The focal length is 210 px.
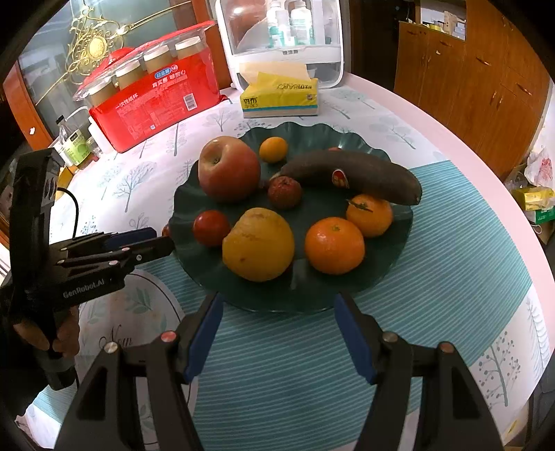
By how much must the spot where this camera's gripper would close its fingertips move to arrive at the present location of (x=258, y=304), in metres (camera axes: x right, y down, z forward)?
(-0.015, 0.009, 0.013)

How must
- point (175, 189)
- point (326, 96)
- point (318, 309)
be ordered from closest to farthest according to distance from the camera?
point (318, 309) → point (175, 189) → point (326, 96)

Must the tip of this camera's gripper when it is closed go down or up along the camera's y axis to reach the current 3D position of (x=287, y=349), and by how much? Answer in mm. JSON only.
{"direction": "down", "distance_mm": 46}

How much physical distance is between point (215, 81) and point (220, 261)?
1.416 ft

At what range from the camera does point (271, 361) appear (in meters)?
0.139

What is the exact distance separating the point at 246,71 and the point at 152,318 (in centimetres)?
40.6

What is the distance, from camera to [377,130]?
27.9 centimetres

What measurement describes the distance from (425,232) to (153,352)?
0.235m

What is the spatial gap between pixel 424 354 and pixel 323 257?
9.4cm

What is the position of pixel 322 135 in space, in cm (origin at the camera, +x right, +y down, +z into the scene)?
(5.7, -13.3, 24.7)

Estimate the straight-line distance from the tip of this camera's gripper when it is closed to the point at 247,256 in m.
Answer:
0.033

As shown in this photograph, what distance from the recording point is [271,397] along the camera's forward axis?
0.407 feet

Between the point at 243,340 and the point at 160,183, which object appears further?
the point at 160,183

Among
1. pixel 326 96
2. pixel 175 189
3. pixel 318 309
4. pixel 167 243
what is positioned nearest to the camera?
pixel 318 309

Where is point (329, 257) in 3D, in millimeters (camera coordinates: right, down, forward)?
(35, 13, 142)

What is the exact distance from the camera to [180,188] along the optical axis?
0.212 meters

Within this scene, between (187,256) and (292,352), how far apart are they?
4.55 inches

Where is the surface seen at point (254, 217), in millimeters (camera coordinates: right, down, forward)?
(-16, -14, 141)

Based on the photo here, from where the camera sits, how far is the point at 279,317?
157mm

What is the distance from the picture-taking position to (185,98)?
35.0cm

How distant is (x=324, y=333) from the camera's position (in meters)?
0.146

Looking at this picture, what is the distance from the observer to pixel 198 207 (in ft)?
0.692

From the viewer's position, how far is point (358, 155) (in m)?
0.155

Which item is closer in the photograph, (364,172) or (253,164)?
(364,172)

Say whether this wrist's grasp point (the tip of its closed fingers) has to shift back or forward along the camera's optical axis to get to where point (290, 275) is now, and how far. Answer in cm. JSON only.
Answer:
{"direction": "forward", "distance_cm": 3.6}

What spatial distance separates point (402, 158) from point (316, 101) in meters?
0.164

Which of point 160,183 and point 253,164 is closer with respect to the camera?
point 253,164
